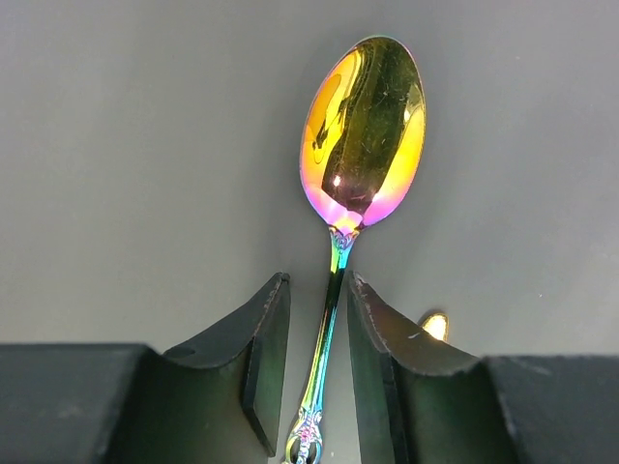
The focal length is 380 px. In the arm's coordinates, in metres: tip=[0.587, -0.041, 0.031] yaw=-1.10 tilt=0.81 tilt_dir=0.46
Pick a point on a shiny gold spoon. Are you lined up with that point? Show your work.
Shiny gold spoon: pixel (364, 134)
Going straight down, the gripper lands at: (316, 279)
Offset right in the image ~ 0.016 m
Offset up in the image ~ 0.052 m
Image right, in the arm's axes = (cos(yaw), sin(yaw)) = (cos(-1.10), sin(-1.10)) = (0.454, -0.891)
Image up, in the arm's axes = (-sin(yaw), cos(yaw)) = (0.891, 0.454)
Move = offset right * image right + offset up * image up = 0.016 * (0.454, -0.891) + 0.052 * (0.891, 0.454) = (0.054, 0.009) m
New position = tip + move = (0.587, -0.041) + (0.054, 0.009) = (0.641, -0.032) m
Length of the move = sqrt(0.054**2 + 0.009**2) = 0.055 m
Lined up (within 0.02 m)? 0.055 >= 0.02, so no
